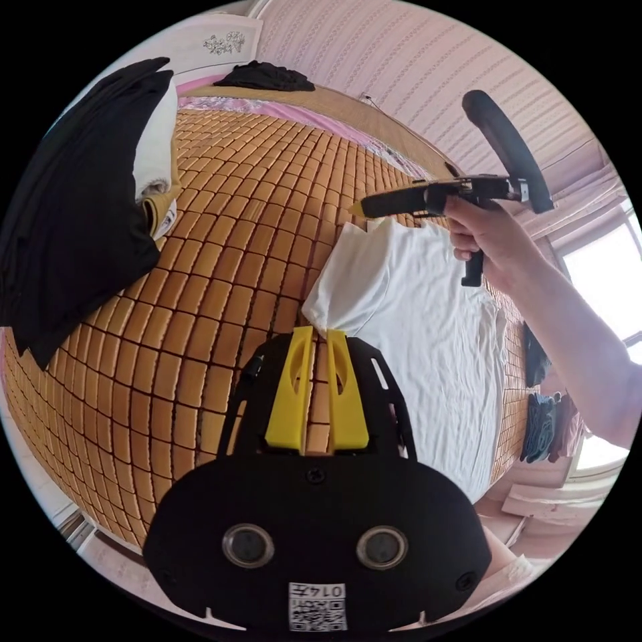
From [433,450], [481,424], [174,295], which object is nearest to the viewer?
[174,295]

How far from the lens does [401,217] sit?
305 mm

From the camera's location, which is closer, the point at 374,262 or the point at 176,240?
the point at 176,240

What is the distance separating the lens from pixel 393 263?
25.5cm

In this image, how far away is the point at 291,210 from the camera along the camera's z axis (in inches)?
8.28

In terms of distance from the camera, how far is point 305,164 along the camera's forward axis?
247mm

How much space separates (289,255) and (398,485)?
0.687 ft

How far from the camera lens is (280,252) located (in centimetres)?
19.4

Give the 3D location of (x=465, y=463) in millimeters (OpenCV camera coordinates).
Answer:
(265, 258, 236)

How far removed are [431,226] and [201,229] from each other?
0.407 metres

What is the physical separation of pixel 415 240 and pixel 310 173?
0.696 ft

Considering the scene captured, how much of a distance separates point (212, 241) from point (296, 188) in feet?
0.466

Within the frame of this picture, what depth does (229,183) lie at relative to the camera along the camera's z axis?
0.188m

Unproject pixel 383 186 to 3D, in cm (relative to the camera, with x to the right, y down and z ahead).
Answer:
(12.2, -28.8, 31.4)

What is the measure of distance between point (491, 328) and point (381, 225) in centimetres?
38.7

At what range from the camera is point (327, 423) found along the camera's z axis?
6.62 inches

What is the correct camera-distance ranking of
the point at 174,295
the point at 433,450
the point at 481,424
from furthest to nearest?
the point at 481,424 → the point at 433,450 → the point at 174,295

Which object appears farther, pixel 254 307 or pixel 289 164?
pixel 289 164

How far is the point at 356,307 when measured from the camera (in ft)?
0.674

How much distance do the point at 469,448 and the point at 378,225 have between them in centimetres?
43.0

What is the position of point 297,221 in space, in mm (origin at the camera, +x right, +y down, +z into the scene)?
(-33, -131, 211)

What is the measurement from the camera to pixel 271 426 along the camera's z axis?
6.3cm

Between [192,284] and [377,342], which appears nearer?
[192,284]
